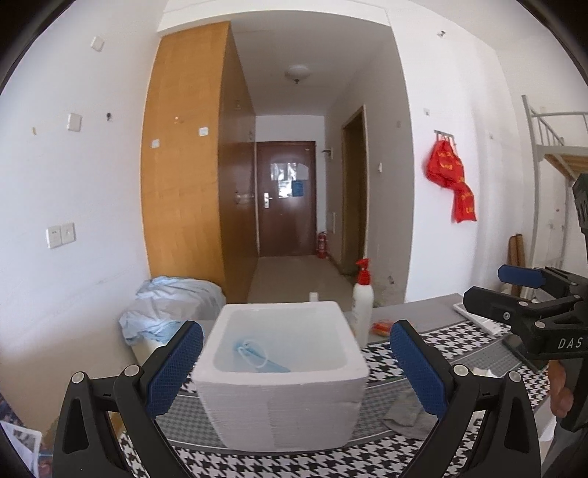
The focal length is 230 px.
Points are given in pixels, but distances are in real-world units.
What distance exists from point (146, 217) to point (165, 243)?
0.770 feet

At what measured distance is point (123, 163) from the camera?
1.005 meters

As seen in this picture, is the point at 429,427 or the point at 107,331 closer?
the point at 429,427

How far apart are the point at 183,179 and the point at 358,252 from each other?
2329 mm

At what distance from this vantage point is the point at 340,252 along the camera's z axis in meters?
3.085

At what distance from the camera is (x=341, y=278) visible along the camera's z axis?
2.935 m

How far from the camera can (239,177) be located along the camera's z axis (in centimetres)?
206.5

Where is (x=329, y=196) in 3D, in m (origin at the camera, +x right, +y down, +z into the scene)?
(0.548, -0.957, 3.562)

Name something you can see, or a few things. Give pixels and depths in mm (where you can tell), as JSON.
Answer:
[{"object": "blue face mask", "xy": [257, 355], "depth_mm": 319}, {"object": "white foam box", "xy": [283, 371]}]

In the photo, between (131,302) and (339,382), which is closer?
(339,382)

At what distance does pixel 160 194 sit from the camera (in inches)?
50.05

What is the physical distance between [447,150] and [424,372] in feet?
5.435

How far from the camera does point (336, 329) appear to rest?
277 mm

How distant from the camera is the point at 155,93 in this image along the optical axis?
106.1 cm

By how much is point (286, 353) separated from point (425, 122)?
165.0cm

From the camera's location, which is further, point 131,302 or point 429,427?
point 131,302

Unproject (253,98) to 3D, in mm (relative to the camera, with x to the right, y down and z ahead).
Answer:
(-604, -2254, 2630)

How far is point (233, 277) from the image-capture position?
1.732m
